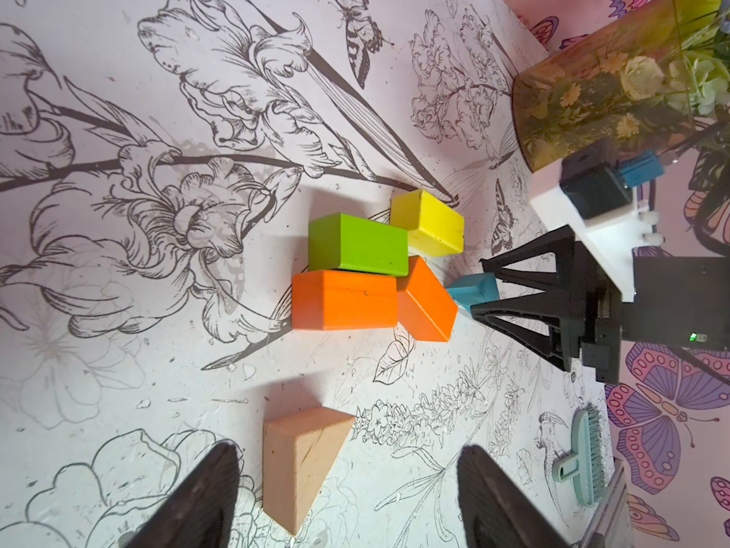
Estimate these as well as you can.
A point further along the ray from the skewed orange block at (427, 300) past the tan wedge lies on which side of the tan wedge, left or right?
Left

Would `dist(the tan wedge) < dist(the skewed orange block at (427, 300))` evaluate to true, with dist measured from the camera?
Yes

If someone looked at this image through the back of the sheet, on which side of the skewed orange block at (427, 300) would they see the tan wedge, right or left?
Right

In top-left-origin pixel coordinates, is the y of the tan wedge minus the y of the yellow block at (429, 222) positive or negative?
Positive

